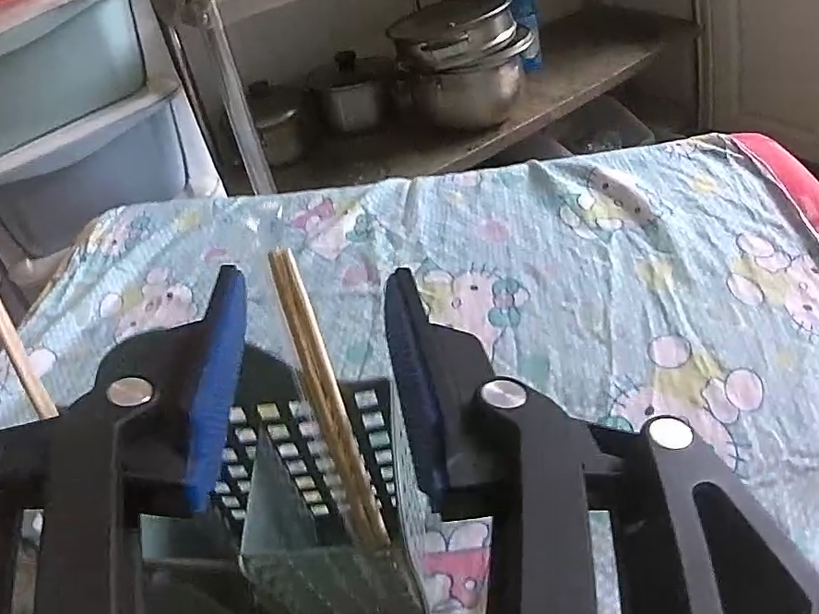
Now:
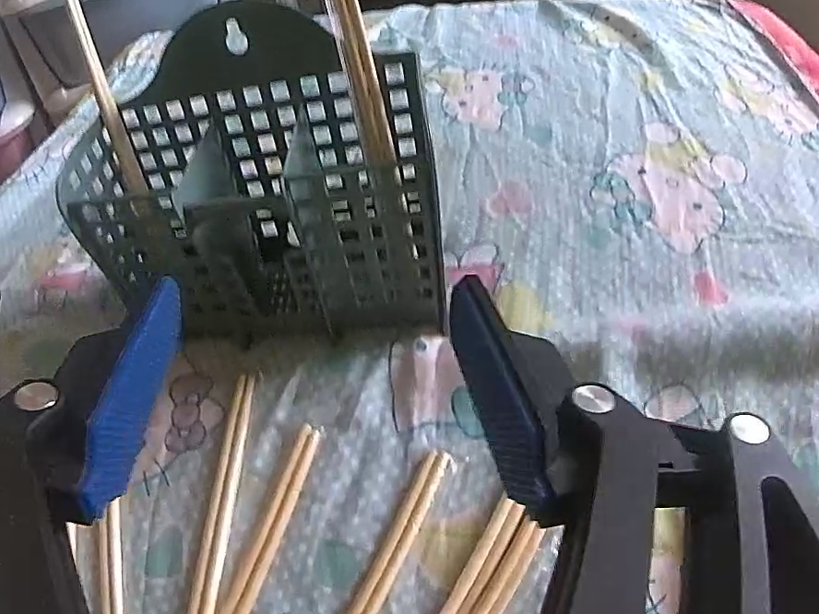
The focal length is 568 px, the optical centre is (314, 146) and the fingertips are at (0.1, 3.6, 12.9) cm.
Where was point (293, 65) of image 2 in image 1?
[242, 395]
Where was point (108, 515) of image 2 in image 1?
out of view
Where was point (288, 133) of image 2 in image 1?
[250, 448]
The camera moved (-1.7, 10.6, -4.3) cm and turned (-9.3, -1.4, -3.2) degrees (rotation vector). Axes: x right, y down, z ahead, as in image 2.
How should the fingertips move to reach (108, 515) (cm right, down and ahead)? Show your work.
In image 1: out of view, so can't triangulate
Depth ~ 21.1 cm
Right of the camera ~ -9.6 cm
Down from the camera ~ 17.3 cm
Offset = (right, down, depth) - fingertips = (-9.6, 17.3, 21.1) - (0.1, 3.6, 12.9) = (-9.7, 13.7, 8.2) cm
Is that point where the fingertips would close? no
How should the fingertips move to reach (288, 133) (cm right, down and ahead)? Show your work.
In image 1: (250, 448)
Lens distortion: too large to triangulate
Depth ~ 30.1 cm
Right of the camera = (x - centre x) * depth / focal length = (288 - 314) * 30.1 / 568 = -1.4 cm
Down from the camera = (y - centre y) * depth / focal length = (133 - 146) * 30.1 / 568 = -0.7 cm
Offset = (right, down, depth) - fingertips = (-1.4, -0.7, 30.1) - (0.1, 3.6, 12.9) = (-1.5, -4.3, 17.2) cm
Is that point where the fingertips would close? no
